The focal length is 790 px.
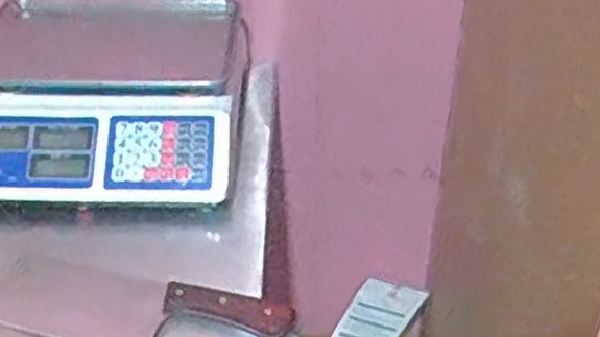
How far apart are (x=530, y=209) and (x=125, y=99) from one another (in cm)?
48.6

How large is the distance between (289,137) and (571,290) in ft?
1.55

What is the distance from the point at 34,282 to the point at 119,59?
366 millimetres

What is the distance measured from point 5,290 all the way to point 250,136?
1.119 ft

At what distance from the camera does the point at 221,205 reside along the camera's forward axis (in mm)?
848

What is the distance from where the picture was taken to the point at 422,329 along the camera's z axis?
134.3 cm

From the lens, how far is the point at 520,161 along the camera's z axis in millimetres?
884

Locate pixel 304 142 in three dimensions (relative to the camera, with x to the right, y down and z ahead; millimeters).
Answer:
(6, -41, 1243)

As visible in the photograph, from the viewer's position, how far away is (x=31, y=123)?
33.96 inches

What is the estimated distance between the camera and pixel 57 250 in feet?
2.64

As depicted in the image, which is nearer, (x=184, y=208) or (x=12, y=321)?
(x=12, y=321)

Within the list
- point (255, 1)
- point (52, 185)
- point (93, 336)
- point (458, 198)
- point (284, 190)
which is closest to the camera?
point (93, 336)

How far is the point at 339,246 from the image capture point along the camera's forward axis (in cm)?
131.8

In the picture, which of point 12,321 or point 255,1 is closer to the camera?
point 12,321

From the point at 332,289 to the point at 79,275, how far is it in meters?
0.64

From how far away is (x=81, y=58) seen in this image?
3.414 ft

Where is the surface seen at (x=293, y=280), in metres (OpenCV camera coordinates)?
(-0.011, 0.191, 1.362)

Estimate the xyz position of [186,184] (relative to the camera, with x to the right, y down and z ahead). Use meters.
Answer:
(-0.121, 0.017, 0.844)

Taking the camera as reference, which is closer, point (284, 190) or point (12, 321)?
point (12, 321)

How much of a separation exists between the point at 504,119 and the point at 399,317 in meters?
0.57

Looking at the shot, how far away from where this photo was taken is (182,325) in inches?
27.94

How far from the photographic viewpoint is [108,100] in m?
0.90

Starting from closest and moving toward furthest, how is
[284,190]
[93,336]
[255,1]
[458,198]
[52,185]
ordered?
[93,336] → [52,185] → [458,198] → [255,1] → [284,190]
